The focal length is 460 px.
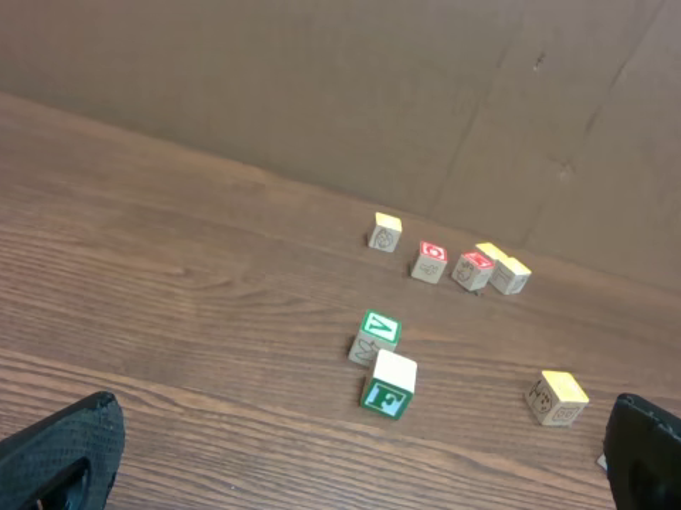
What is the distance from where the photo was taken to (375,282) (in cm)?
45.6

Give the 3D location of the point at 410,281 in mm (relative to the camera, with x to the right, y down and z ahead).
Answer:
(74, 27, 479)

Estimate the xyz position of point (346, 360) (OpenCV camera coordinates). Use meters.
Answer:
(0.005, 0.081, 0.352)

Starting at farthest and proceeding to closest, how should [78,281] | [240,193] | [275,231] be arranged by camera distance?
[240,193] > [275,231] > [78,281]

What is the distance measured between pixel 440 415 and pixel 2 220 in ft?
1.225

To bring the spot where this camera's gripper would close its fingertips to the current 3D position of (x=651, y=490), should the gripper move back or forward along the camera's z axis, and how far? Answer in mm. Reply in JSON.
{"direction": "back", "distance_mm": 20}

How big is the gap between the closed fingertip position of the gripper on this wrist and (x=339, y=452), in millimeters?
207

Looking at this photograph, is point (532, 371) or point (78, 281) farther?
point (532, 371)

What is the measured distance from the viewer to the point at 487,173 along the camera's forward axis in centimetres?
59.7

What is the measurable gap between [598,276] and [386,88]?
0.400 m

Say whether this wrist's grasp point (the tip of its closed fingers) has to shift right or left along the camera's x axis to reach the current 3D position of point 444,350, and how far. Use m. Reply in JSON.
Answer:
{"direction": "right", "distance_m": 0.088}

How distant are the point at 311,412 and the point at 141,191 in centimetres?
30.0

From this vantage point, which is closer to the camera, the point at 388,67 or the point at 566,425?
the point at 566,425

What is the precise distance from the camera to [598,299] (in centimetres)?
57.8

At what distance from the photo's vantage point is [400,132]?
0.576 m

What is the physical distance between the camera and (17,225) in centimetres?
37.3

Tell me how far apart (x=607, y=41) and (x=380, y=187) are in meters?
0.313

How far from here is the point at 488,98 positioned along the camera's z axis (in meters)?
0.549

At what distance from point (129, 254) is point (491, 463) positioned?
320 millimetres

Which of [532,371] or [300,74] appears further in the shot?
[300,74]

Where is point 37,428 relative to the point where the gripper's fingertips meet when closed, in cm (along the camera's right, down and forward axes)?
(-5.0, -0.7, -2.1)

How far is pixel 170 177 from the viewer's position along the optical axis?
1.687 ft

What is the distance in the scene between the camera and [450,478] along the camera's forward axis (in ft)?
0.950

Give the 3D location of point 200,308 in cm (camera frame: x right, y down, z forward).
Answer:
(-10.6, 4.1, 35.5)

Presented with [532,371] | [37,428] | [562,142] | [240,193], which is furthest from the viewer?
[562,142]

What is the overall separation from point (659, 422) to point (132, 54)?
620 millimetres

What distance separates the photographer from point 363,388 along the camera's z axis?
332mm
